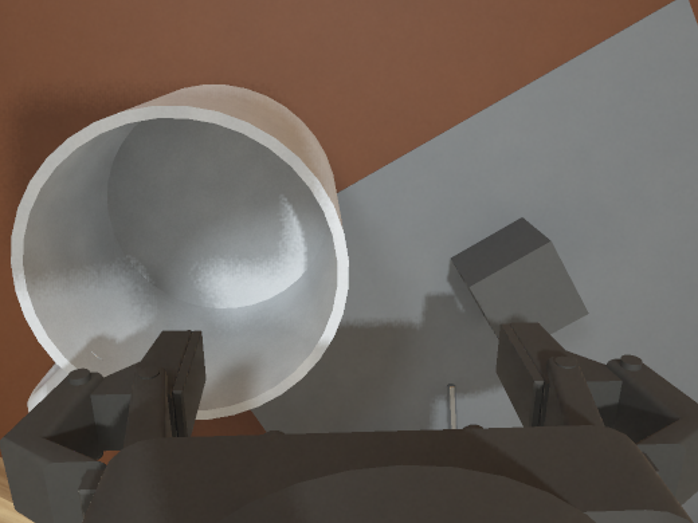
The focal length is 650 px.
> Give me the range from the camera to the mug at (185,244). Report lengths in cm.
About 24.6cm
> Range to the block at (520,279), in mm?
About 228mm
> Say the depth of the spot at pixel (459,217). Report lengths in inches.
About 9.9in
